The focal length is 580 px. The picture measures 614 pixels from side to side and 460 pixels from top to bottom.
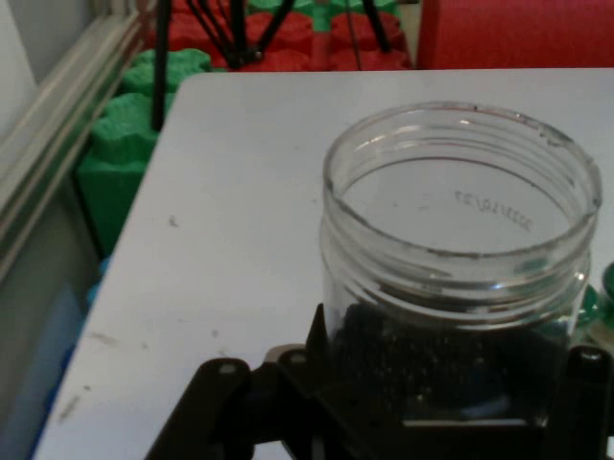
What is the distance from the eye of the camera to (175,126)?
0.613m

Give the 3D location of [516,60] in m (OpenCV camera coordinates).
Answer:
(0.275, -0.223, 0.769)

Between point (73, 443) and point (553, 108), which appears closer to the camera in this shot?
point (73, 443)

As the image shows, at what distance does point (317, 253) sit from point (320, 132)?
7.34 inches

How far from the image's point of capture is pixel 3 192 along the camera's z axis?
0.539 m

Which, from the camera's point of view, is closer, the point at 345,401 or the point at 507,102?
the point at 345,401

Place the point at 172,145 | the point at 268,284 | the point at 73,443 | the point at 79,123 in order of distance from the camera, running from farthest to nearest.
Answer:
the point at 79,123 > the point at 172,145 > the point at 268,284 > the point at 73,443

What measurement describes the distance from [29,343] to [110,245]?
0.157m

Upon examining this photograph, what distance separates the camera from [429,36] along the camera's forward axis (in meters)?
0.795

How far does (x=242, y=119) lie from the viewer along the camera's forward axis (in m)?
0.624

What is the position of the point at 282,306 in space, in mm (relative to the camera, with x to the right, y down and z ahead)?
(-18, 55, 413)

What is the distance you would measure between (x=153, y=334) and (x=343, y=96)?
0.378 meters

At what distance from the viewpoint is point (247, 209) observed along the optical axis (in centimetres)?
50.0

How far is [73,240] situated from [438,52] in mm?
568

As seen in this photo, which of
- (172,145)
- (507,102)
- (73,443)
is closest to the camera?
(73,443)

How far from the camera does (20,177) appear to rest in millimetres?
558

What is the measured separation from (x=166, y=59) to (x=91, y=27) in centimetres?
26.1

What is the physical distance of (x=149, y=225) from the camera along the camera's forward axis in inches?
19.07

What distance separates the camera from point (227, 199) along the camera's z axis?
1.677ft

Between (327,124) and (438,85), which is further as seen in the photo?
(438,85)

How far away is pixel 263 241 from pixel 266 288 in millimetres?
54

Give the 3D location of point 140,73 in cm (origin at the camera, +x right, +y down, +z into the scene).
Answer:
(-23.7, -22.3, 83.0)

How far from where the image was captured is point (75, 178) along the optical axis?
75.0 centimetres
